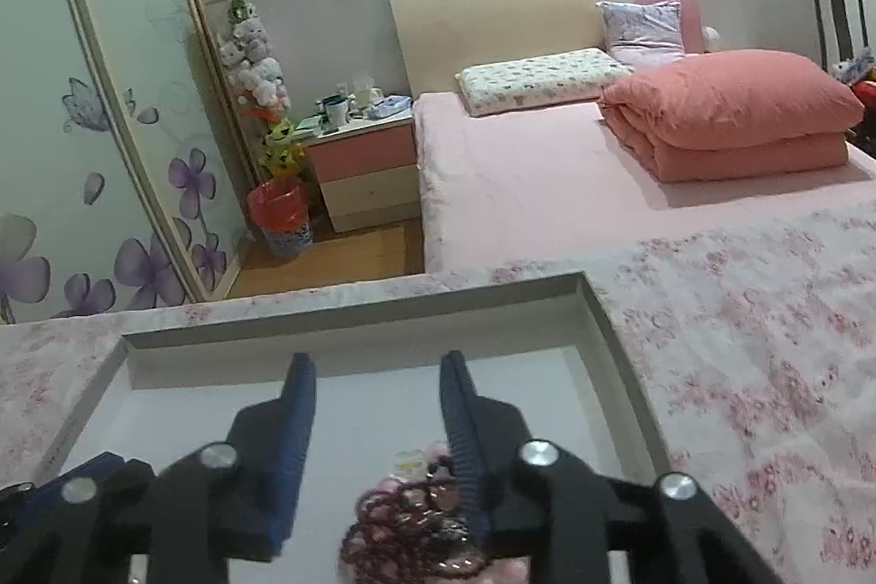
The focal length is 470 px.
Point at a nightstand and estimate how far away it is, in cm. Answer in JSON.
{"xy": [364, 165], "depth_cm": 195.2}
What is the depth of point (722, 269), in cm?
27.1
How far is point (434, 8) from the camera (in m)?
1.859
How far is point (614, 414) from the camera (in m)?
0.202
